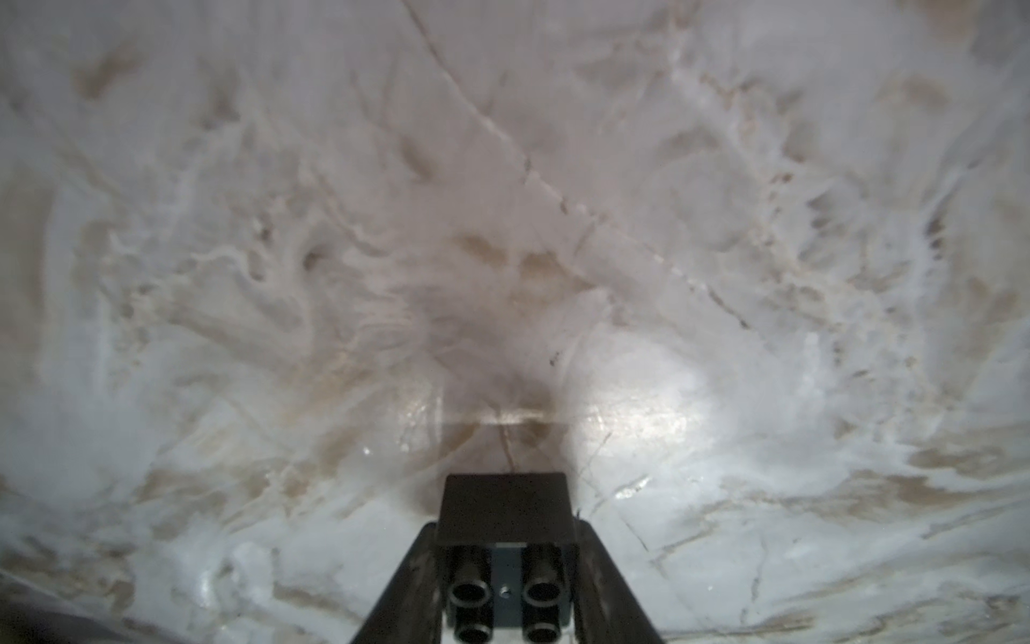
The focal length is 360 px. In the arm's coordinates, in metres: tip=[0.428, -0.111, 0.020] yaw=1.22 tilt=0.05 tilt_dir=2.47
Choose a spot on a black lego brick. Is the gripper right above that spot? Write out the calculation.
Black lego brick: at (506, 505)
Where the gripper would land: (509, 540)
Error right in the picture ≈ -0.001 m
Error up in the picture ≈ 0.019 m
Picture right, in the arm's axes = (cos(yaw), sin(yaw)) = (cos(1.22), sin(1.22)) = (0.344, 0.939)
Picture up, in the arm's axes = (-sin(yaw), cos(yaw)) = (-0.939, 0.344)
Move = error right * picture right + error up * picture up = -0.001 * (0.344, 0.939) + 0.019 * (-0.939, 0.344) = (-0.018, 0.006) m
Target = tip + move = (0.428, -0.111) + (-0.018, 0.006) = (0.410, -0.105) m
Distance to move = sqrt((-0.018)^2 + 0.006^2) = 0.019 m
Lined up (within 0.02 m)? 0.019 < 0.02, so yes
